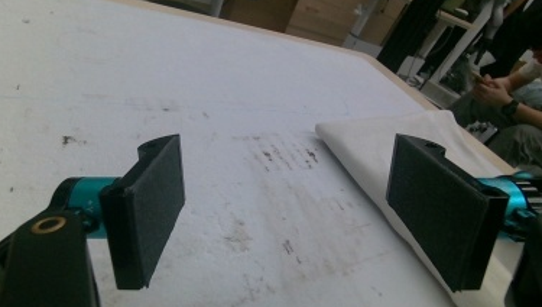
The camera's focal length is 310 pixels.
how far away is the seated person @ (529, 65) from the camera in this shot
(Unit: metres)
approx. 1.556 m
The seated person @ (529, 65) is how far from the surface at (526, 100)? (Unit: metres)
approx. 0.166 m
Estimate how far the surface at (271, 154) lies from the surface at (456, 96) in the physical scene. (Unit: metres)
approx. 3.100 m
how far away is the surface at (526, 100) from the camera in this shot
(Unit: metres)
approx. 1.570 m
